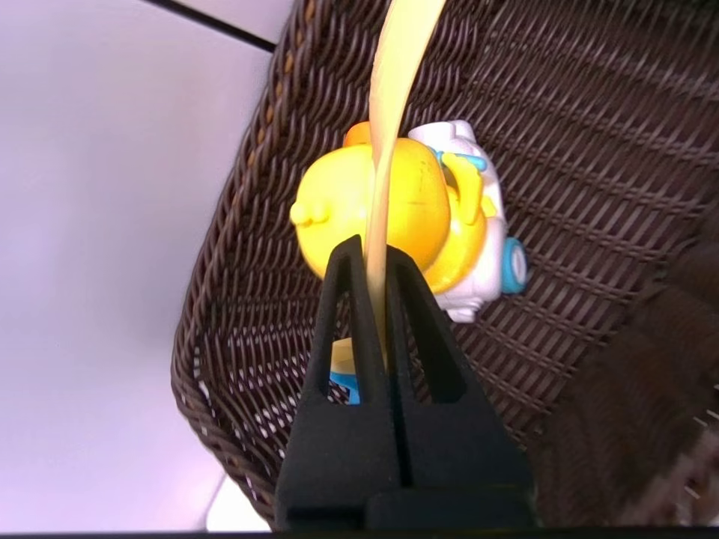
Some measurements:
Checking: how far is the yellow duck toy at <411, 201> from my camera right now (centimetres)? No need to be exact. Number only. 15
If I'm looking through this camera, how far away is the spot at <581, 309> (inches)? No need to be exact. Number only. 9
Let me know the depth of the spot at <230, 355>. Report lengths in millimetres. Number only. 251
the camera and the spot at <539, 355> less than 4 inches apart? No.
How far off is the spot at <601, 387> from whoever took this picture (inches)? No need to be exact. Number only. 8
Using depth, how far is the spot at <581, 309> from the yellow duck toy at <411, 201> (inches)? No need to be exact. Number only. 5
